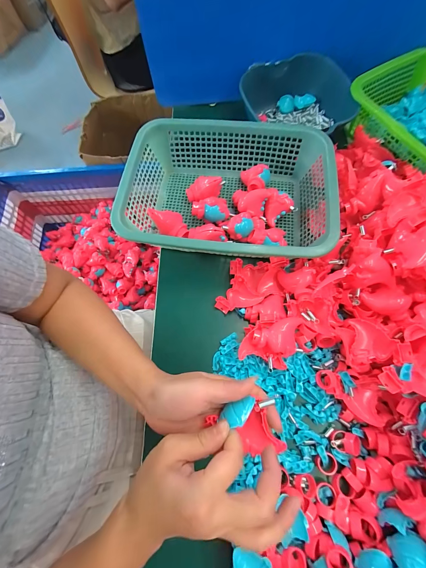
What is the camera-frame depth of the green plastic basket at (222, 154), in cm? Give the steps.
Edge pixels: (116, 193), (340, 209)
True size across the view: about 40.5 cm
Apparent size = sqrt((340 - 116)^2 + (209 - 193)^2) = 225 px
Focal length: about 240 px
Distance = focal length * true size / apparent size = 240 * 40.5 / 225 = 43.2 cm
